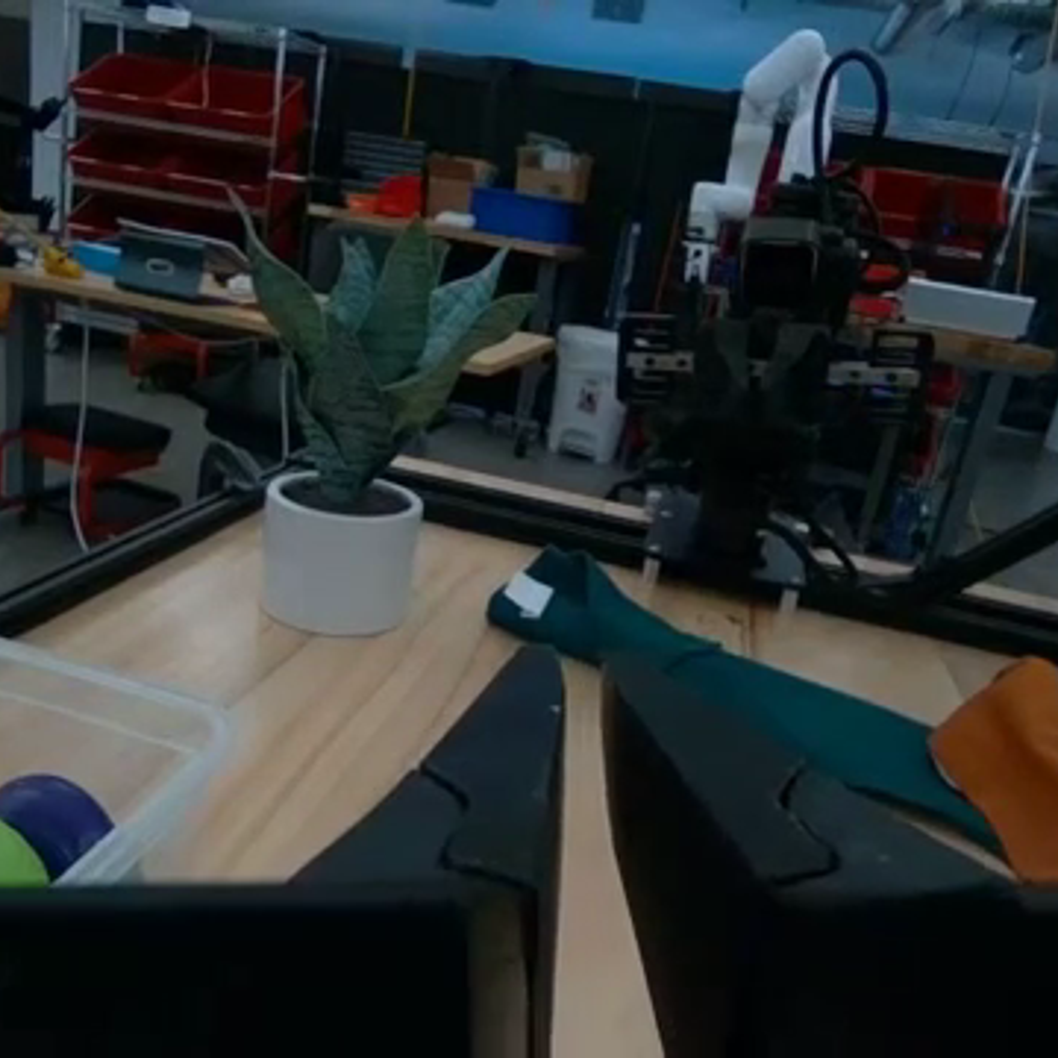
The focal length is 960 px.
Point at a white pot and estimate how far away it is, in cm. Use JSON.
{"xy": [336, 556], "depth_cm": 56.1}
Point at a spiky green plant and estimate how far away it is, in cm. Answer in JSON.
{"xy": [383, 342], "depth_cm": 55.1}
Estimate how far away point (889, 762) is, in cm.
51.3
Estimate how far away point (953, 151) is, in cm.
441.9
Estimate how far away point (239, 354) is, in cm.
338.3
